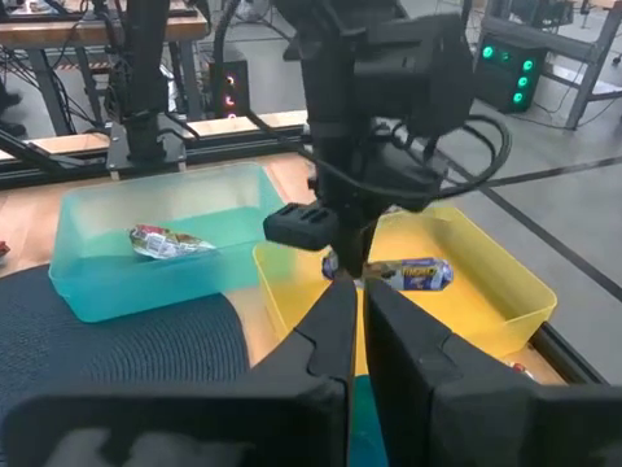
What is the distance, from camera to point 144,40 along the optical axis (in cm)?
55.1

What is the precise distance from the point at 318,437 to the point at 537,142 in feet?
10.913

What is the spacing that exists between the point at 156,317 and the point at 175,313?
2.0 centimetres

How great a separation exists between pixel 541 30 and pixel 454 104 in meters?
3.614

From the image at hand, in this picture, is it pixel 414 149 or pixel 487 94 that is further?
pixel 487 94

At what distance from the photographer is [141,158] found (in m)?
0.692

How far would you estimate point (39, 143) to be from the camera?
77.6 centimetres

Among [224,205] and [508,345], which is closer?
[508,345]

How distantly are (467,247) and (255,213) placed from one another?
297 mm

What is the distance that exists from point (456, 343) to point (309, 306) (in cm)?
40.0

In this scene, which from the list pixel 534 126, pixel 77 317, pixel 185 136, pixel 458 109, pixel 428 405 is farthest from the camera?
pixel 534 126

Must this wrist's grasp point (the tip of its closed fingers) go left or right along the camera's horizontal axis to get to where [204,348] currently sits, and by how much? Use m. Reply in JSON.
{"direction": "left", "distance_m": 0.119}

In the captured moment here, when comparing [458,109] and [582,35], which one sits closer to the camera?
[458,109]

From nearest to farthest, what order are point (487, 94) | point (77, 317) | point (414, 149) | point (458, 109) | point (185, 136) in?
point (458, 109) < point (414, 149) < point (77, 317) < point (185, 136) < point (487, 94)

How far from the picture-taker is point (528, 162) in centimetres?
263.0

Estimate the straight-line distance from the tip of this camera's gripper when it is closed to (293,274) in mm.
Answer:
380

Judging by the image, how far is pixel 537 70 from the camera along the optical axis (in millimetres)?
3170

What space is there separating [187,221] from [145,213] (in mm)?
56

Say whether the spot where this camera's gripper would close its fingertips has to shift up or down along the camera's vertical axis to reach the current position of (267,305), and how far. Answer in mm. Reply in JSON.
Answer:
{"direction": "down", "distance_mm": 60}

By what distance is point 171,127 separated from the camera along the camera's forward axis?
750 mm

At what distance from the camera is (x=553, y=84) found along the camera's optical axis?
346.6 cm

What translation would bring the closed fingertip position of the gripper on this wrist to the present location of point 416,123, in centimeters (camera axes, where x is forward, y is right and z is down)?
(17.1, 5.9, -9.2)

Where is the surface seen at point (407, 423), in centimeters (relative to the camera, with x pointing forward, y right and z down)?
(7.3, 1.7, 3.3)

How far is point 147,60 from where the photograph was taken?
22.75 inches

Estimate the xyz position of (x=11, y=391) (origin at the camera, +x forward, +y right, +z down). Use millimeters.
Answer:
(378, -270, 142)

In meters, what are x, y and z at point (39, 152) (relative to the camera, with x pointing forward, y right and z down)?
(0.652, -0.424, -0.127)

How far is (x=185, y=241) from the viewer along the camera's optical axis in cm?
51.2
